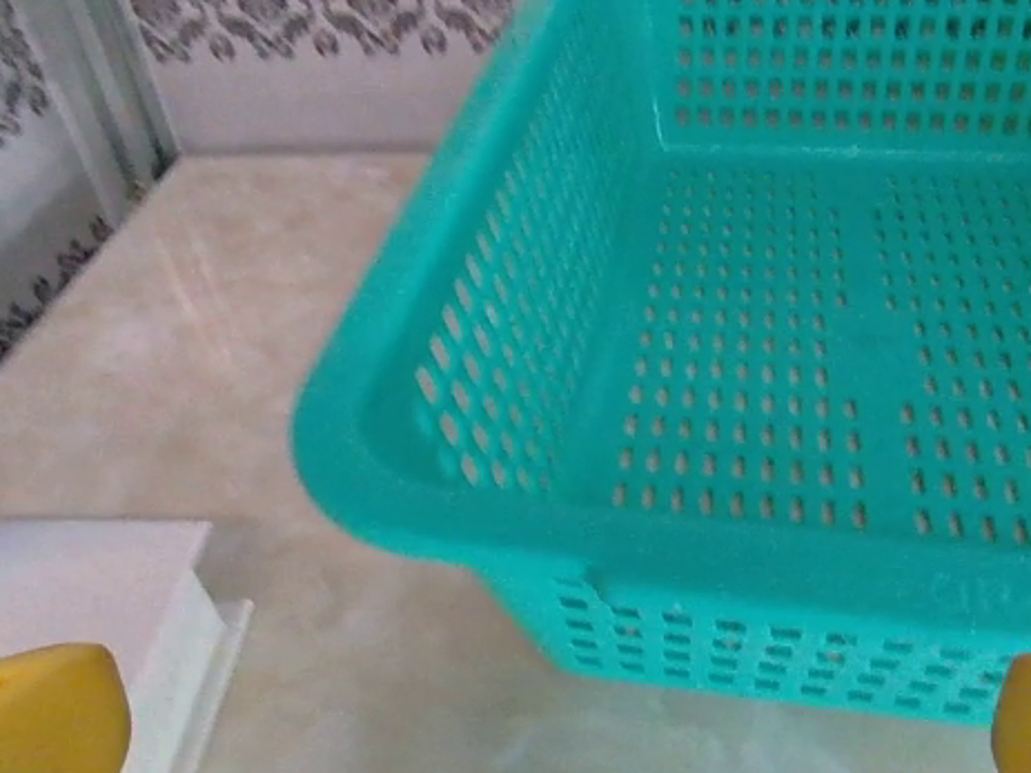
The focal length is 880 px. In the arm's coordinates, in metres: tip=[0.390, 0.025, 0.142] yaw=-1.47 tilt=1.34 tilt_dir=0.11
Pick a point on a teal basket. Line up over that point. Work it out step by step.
Teal basket: at (811, 324)
Where the gripper would land: below the picture
Error right in the picture ~ 0.090 m
Error up in the picture ~ 0.212 m
Picture right, in the arm's axes = (cos(yaw), sin(yaw)) = (cos(-1.47), sin(-1.47)) = (0.101, -0.995)
Picture up, in the arm's axes = (-sin(yaw), cos(yaw)) = (0.995, 0.101)
Move = error right * picture right + error up * picture up = 0.090 * (0.101, -0.995) + 0.212 * (0.995, 0.101) = (0.220, -0.068) m
Goal = tip + move = (0.390, 0.025) + (0.220, -0.068) = (0.610, -0.043) m
Distance to move = sqrt(0.220**2 + (-0.068)**2) = 0.230 m
Already lined up (within 0.02 m)? 0.230 >= 0.02, so no
